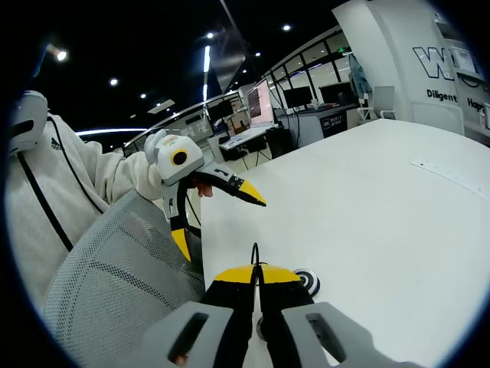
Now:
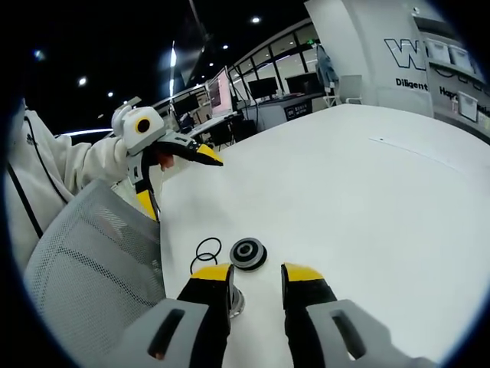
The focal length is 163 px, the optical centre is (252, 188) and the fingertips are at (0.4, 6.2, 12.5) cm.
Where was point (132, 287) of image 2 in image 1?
[172, 299]
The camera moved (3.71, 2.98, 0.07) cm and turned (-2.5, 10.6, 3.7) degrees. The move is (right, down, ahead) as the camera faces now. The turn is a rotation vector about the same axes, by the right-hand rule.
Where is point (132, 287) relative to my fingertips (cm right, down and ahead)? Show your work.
Same point in image 1: (172, 299)
Lens distortion: too large to triangulate
Estimated depth ≈ 16.8 cm
Right of the camera ≈ -18.9 cm
Down from the camera ≈ 15.6 cm
From the fingertips = (right, down, depth) - fingertips = (-18.9, 15.6, 16.8) - (0.4, 6.2, 12.5) = (-19.3, 9.4, 4.3) cm
Between the fingers? no
